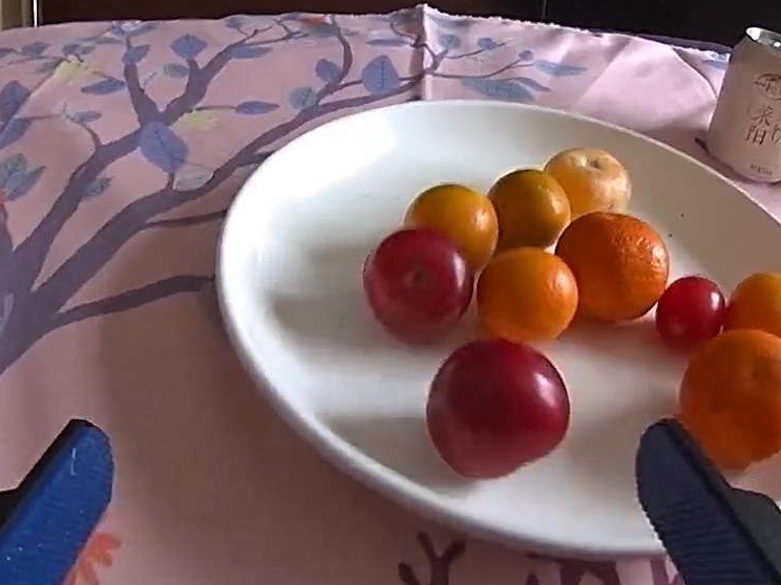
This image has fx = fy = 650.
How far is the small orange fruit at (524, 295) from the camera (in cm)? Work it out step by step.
Real size ≈ 3.6 cm
Opposite edges: (476, 295), (577, 295)
Size in pixels = 577 - 476 = 101 px
Depth = focal length · real size / size in pixels = 650 · 3.6 / 101 = 23.2 cm
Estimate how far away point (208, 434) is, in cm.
19.9
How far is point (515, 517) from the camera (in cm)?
17.5
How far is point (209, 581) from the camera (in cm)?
15.9
